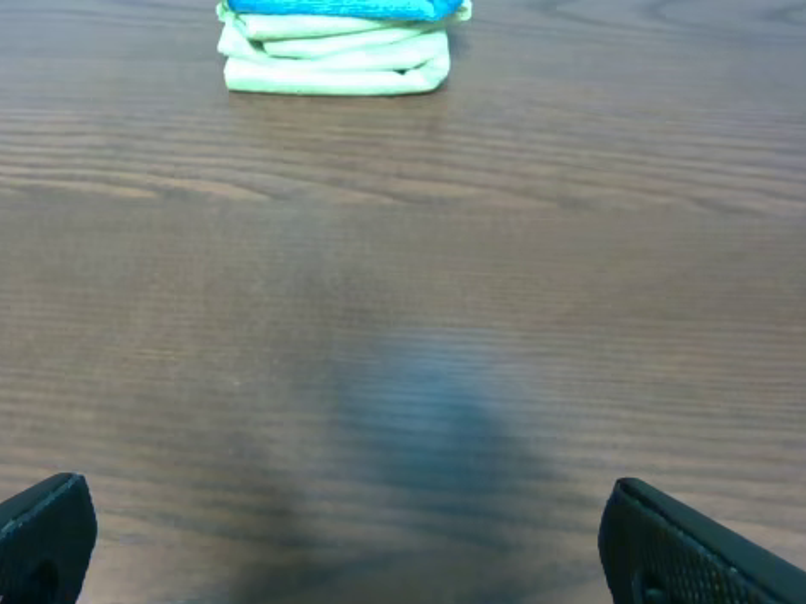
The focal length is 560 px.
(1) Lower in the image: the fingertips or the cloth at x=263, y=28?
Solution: the fingertips
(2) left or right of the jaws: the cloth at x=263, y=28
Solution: left
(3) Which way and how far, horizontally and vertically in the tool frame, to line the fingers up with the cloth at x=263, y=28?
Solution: left 5 cm, then up 8 cm
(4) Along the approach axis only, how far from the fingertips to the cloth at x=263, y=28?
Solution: roughly 31 cm
